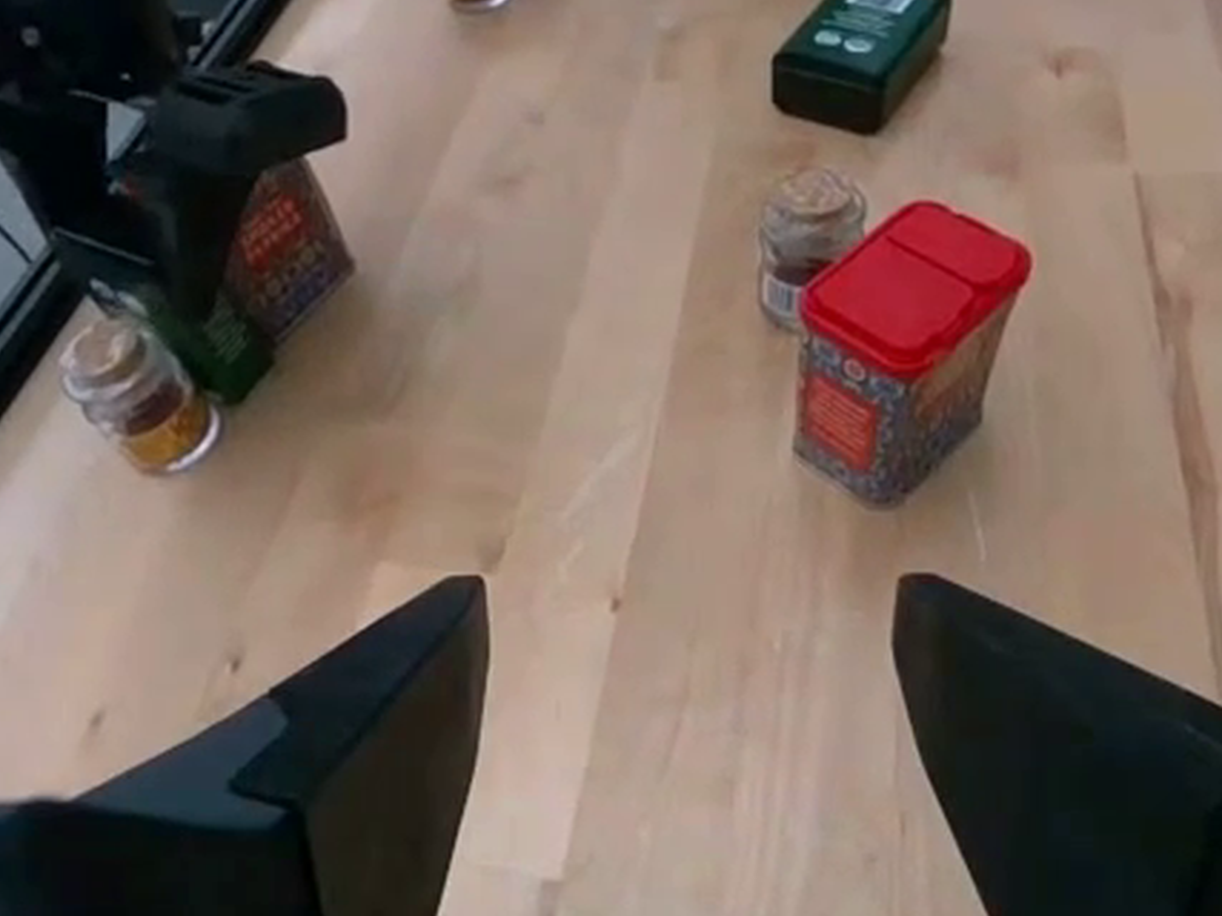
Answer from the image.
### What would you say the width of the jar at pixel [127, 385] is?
approx. 3.9 cm

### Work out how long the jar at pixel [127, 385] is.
approx. 6.5 cm

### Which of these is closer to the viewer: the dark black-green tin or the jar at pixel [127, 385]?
the jar

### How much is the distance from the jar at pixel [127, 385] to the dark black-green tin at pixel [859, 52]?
approx. 35.2 cm

